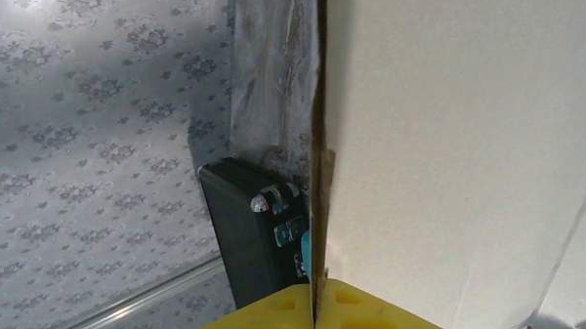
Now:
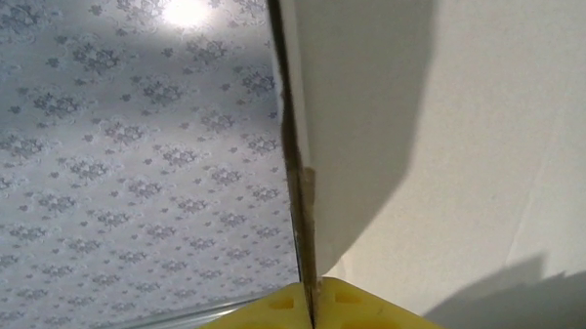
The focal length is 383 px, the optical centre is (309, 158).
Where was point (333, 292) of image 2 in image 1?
on the gripper
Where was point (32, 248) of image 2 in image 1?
out of view
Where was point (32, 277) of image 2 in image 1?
out of view
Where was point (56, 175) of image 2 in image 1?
out of view
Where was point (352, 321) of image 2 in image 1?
on the gripper
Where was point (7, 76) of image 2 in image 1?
out of view
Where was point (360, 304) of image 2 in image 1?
on the gripper
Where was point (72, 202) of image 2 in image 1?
out of view
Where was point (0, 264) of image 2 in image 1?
out of view
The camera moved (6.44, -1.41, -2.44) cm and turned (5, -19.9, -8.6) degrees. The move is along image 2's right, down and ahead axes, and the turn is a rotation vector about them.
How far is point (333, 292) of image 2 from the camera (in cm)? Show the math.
Match in image 1: it moves with the camera, so can't triangulate
Depth by eye: about 8.5 cm
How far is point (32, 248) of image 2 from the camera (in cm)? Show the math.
Match in image 1: out of view, so can't triangulate
Depth by eye: about 63.9 cm
